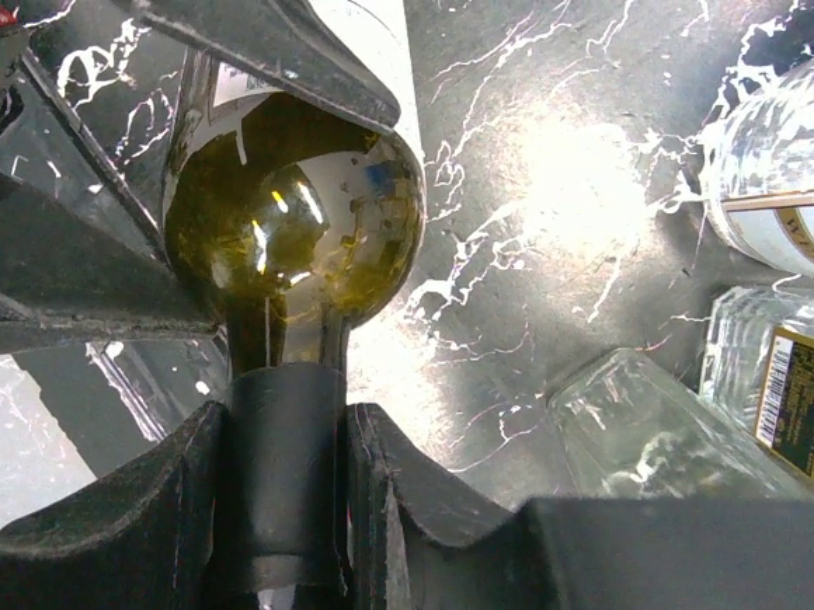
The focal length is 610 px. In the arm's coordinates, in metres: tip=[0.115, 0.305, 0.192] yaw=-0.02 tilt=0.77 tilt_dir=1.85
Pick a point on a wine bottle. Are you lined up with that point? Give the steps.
Wine bottle: at (292, 188)
Where the gripper would land if lowered straight down: (289, 414)
Offset right in the picture ~ 0.003 m
Offset up in the picture ~ 0.053 m
Picture right, in the arm's axes = (cos(yaw), sin(yaw)) = (cos(-0.02), sin(-0.02)) = (1.000, -0.020)
Picture up, in the arm's axes = (-sin(yaw), cos(yaw)) = (0.020, 1.000)
Move = offset right * picture right + offset up * picture up = 0.003 * (1.000, -0.020) + 0.053 * (0.020, 1.000) = (0.004, 0.053) m
Target = tip + move = (0.115, 0.305) + (0.004, 0.053) = (0.119, 0.358) m
Length of the move = sqrt(0.004**2 + 0.053**2) = 0.053 m
Lined up (within 0.02 m)? 0.053 >= 0.02, so no
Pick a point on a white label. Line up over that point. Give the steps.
White label: at (789, 234)
Where the gripper would land if lowered straight down: (289, 414)
Offset right in the picture ~ 0.148 m
Offset up in the picture ~ 0.046 m
Picture right, in the arm's axes = (cos(yaw), sin(yaw)) = (cos(-0.02), sin(-0.02)) = (1.000, -0.020)
Picture up, in the arm's axes = (-sin(yaw), cos(yaw)) = (0.020, 1.000)
Move = offset right * picture right + offset up * picture up = 0.148 * (1.000, -0.020) + 0.046 * (0.020, 1.000) = (0.149, 0.043) m
Target = tip + move = (0.115, 0.305) + (0.149, 0.043) = (0.264, 0.348) m
Length of the move = sqrt(0.149**2 + 0.043**2) = 0.155 m
Lined up to begin with (within 0.02 m)? 0.155 >= 0.02, so no
